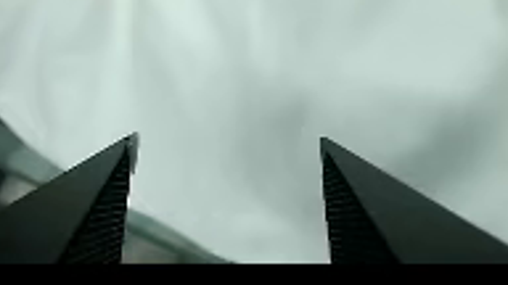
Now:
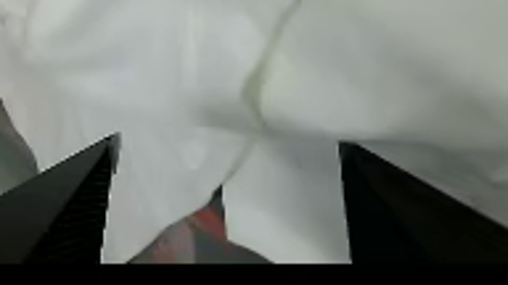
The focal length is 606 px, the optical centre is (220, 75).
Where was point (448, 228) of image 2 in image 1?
on the gripper
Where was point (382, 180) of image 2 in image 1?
on the gripper
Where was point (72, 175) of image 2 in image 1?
on the gripper
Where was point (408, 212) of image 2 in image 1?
on the gripper
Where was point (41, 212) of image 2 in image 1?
on the gripper
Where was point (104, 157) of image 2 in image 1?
on the gripper
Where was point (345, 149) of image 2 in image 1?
on the gripper
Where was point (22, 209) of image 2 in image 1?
on the gripper
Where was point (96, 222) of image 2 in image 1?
on the gripper
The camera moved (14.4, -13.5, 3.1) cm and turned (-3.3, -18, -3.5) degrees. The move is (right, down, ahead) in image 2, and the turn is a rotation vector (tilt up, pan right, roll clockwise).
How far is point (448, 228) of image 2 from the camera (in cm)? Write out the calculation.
Same point in image 1: it moves with the camera, so can't triangulate
Depth by eye: about 13.5 cm
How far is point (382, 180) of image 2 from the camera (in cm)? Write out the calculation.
Same point in image 1: it moves with the camera, so can't triangulate
Depth by eye: about 16.3 cm
